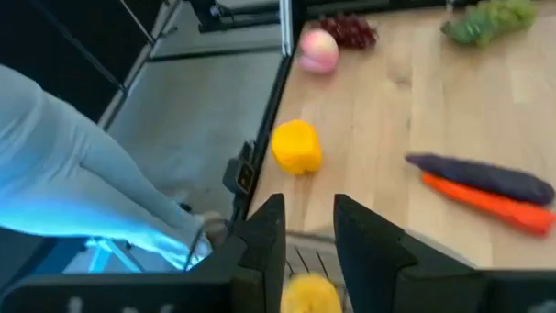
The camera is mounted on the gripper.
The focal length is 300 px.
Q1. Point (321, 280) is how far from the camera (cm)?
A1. It's 33.6 cm away.

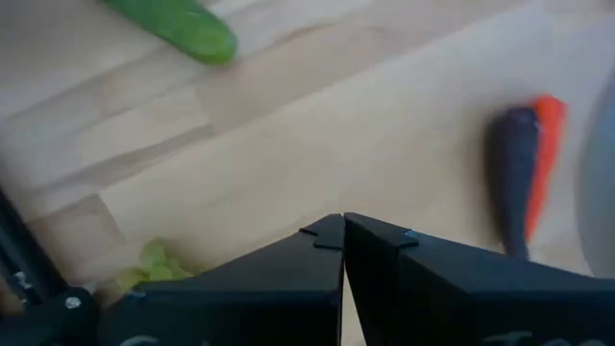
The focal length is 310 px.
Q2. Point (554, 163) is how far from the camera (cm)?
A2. It's 31.5 cm away.

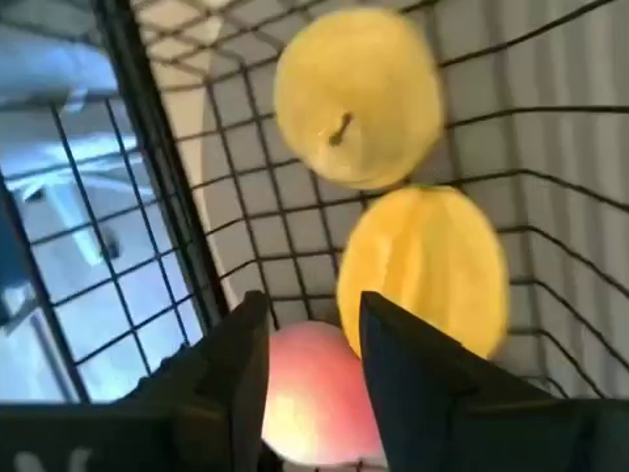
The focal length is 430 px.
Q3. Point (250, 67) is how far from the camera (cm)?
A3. It's 23.9 cm away.

